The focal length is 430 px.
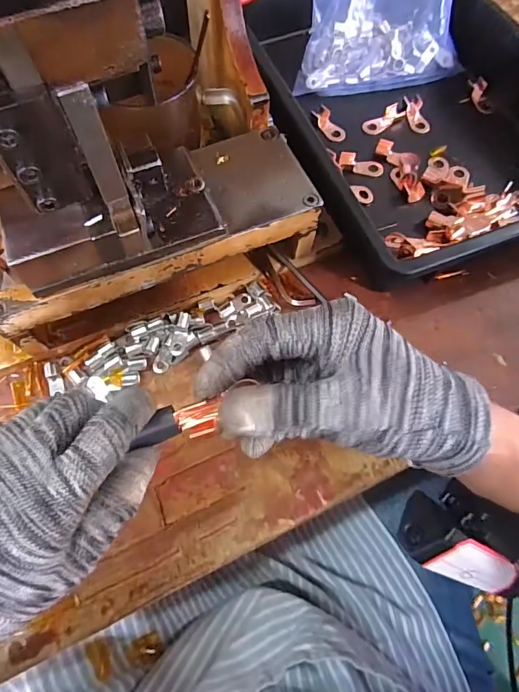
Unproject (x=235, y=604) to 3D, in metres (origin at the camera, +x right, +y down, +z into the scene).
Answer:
(-0.024, 0.223, 0.406)

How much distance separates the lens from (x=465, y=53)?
1.497ft

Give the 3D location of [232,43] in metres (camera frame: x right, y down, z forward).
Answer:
(-0.020, -0.231, 0.304)

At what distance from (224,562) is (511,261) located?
1.081 feet

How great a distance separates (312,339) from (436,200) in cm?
26.6

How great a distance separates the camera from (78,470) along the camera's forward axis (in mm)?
170

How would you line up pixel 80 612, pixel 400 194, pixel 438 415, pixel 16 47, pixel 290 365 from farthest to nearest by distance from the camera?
1. pixel 400 194
2. pixel 80 612
3. pixel 290 365
4. pixel 438 415
5. pixel 16 47

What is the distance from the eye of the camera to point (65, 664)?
37.1 cm

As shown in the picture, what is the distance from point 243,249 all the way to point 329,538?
0.345 metres

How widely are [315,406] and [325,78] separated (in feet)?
1.286

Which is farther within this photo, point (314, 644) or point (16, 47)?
point (314, 644)

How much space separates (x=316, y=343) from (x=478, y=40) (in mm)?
444

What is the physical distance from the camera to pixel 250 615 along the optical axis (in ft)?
1.300

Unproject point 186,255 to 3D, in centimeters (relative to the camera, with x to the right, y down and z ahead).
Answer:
(-5.1, -6.3, 28.9)

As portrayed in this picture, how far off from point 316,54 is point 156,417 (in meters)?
0.428

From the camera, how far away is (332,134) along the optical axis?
1.397ft

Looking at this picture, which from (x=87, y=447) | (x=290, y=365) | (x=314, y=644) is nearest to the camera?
(x=87, y=447)

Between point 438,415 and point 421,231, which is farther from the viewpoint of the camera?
point 421,231

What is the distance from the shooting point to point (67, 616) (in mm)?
283

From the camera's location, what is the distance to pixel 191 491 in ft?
1.028

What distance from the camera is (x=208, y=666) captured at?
0.380 metres

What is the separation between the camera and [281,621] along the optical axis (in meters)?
0.384

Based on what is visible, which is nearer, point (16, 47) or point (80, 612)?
point (16, 47)
